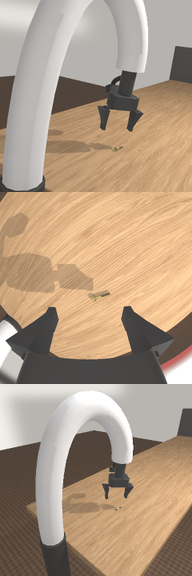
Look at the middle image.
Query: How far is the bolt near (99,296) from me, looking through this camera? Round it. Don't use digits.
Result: sixteen centimetres
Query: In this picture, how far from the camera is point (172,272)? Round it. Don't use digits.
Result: fifteen centimetres
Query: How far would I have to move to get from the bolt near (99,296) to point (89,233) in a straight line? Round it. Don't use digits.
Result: ten centimetres
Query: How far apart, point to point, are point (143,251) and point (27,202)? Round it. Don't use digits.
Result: twenty-three centimetres
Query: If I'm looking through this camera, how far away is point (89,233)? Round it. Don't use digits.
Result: thirteen centimetres
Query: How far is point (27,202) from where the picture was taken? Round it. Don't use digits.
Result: ten centimetres
